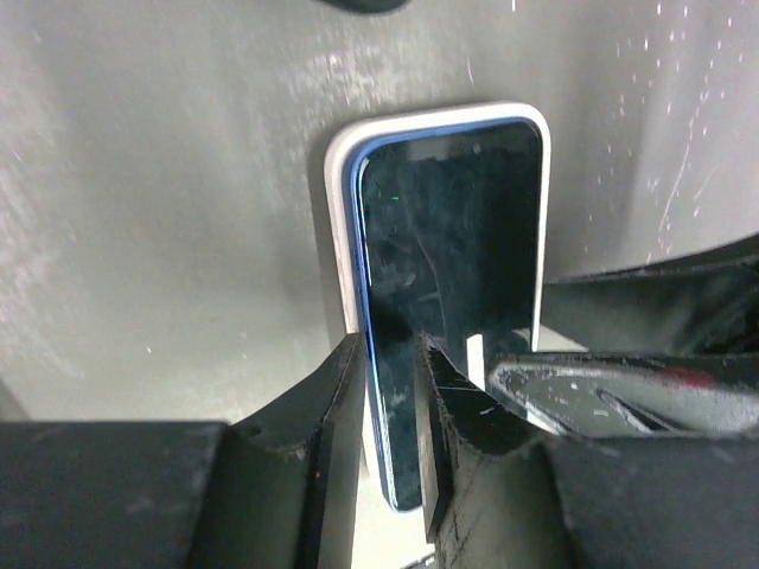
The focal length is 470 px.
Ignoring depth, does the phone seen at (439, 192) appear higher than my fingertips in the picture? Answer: Yes.
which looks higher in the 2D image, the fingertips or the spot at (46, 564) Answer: The fingertips.
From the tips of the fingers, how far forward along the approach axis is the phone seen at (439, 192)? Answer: Approx. 31 mm.
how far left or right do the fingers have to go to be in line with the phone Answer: Right by 15 mm.
